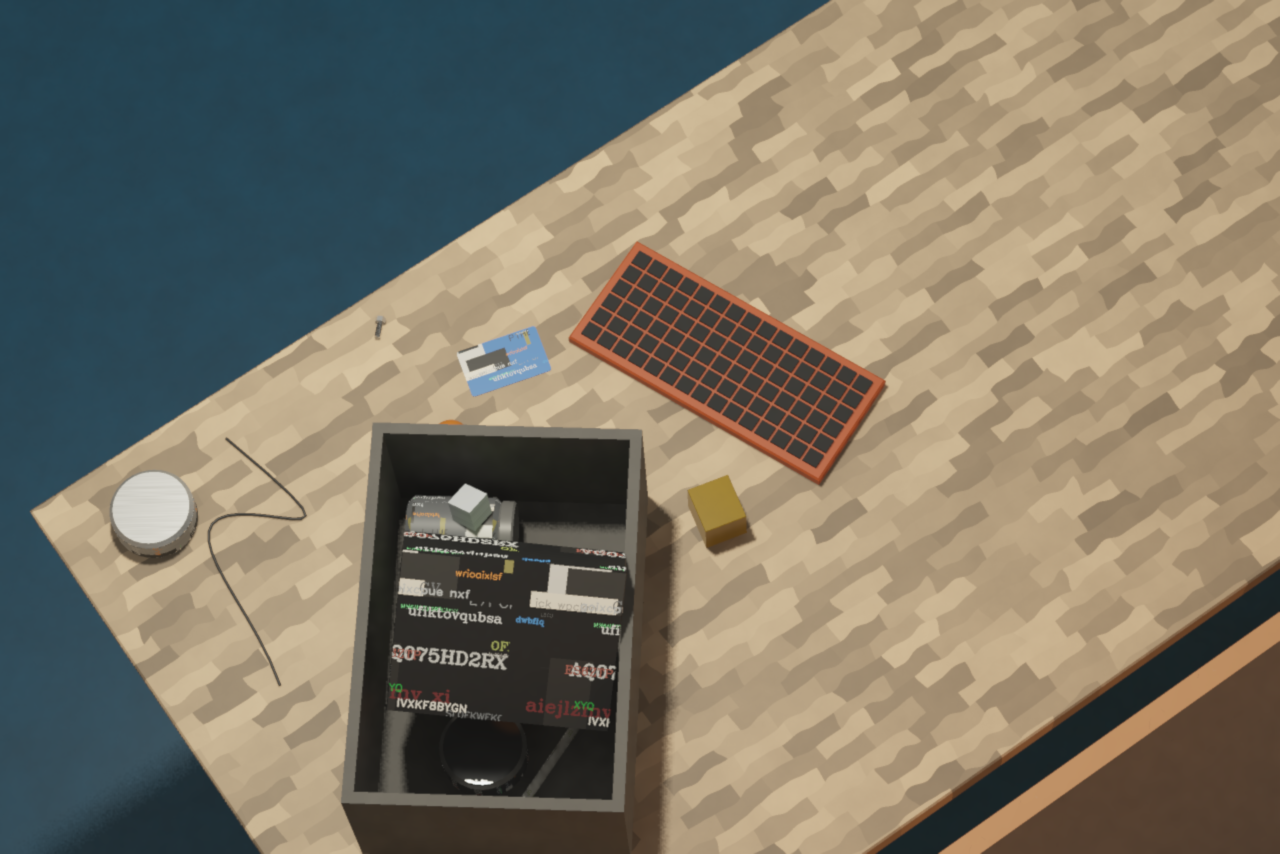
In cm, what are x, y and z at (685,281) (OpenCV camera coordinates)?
(4.7, -15.0, 332.0)

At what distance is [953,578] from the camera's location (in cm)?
319.9

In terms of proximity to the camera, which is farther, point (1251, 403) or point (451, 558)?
point (1251, 403)

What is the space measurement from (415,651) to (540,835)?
211mm

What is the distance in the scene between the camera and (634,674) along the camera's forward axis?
3.067 metres

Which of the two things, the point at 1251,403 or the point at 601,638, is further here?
the point at 1251,403

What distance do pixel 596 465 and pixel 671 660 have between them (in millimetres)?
208

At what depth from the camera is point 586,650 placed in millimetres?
3001

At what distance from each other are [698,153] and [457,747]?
27.74 inches

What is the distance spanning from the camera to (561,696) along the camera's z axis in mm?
3011

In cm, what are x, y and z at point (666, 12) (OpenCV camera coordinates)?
(3.6, -57.0, 442.9)

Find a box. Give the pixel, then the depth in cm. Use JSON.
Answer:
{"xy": [506, 631], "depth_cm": 299.3}

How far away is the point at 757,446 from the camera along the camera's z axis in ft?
10.666

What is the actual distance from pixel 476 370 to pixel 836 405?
37.1 centimetres

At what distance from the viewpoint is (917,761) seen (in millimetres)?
3126

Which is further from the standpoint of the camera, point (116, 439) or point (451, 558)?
point (116, 439)

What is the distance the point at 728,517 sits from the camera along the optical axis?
3.185m

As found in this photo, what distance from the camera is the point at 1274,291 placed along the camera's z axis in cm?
331.0
